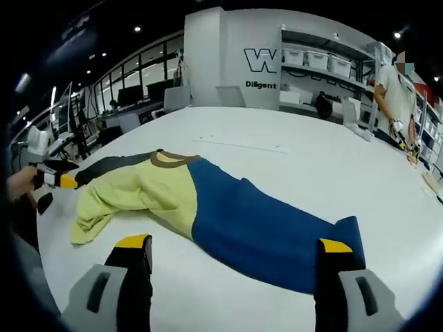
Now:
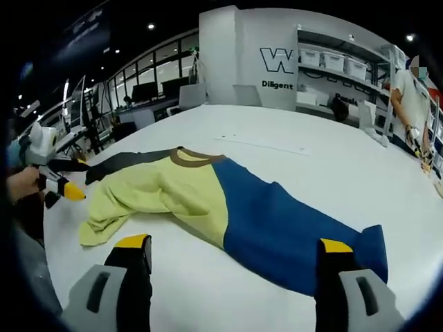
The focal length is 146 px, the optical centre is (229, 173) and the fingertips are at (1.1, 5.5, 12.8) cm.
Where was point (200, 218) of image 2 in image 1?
[170, 212]
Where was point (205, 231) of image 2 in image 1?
[175, 223]
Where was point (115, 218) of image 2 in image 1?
[100, 217]
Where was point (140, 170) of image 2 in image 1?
[122, 172]
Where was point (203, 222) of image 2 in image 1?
[173, 215]
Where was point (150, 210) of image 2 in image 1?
[130, 208]
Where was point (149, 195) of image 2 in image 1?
[129, 194]
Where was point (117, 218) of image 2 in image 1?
[102, 217]
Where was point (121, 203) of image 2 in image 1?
[105, 202]
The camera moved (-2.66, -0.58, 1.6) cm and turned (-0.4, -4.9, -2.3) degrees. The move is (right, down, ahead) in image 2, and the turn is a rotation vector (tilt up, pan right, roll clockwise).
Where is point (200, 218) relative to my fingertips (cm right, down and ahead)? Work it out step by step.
Match in image 1: (170, 212)
Lens distortion: too large to triangulate
Estimated depth ≈ 15.8 cm
Right of the camera ≈ -3.3 cm
Down from the camera ≈ 5.1 cm
Offset = (right, down, depth) - fingertips = (-3.3, 5.1, 15.8) - (1.1, 5.5, 12.8) = (-4.4, -0.4, 3.0) cm
Between the fingers? no
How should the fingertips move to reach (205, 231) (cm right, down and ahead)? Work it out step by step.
Match in image 1: (175, 223)
Lens distortion: too large to triangulate
Estimated depth ≈ 15.4 cm
Right of the camera ≈ -2.7 cm
Down from the camera ≈ 6.5 cm
Offset = (right, down, depth) - fingertips = (-2.7, 6.5, 15.4) - (1.1, 5.5, 12.8) = (-3.8, 1.0, 2.6) cm
Between the fingers? no
